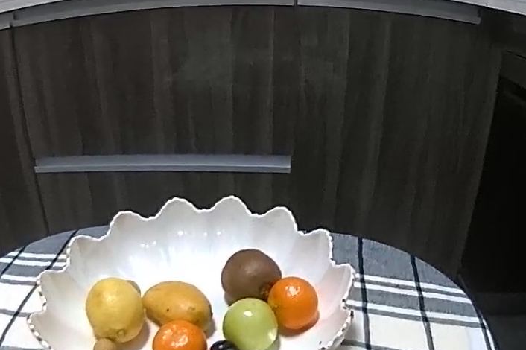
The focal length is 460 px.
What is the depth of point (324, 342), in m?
0.38
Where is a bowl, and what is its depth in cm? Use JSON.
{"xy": [194, 226], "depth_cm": 51.2}
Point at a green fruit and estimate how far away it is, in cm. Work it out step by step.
Pixel: (250, 326)
Edges: (230, 305), (273, 348)
Size in the image = √((273 - 230)² + (348 - 305)²) = 61 px
Actual size ≈ 5.2 cm
Distance = focal length · actual size / size in the image = 460 · 5.2 / 61 = 39.2 cm
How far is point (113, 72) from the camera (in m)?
0.85
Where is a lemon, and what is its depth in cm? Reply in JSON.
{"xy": [114, 309], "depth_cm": 38.0}
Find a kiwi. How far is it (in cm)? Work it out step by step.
Pixel: (250, 275)
Edges: (221, 278), (281, 271)
Size in the image = √((281 - 221)² + (278 - 271)²) = 60 px
Actual size ≈ 5.8 cm
Distance = focal length · actual size / size in the image = 460 · 5.8 / 60 = 44.5 cm
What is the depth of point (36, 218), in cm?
103.1
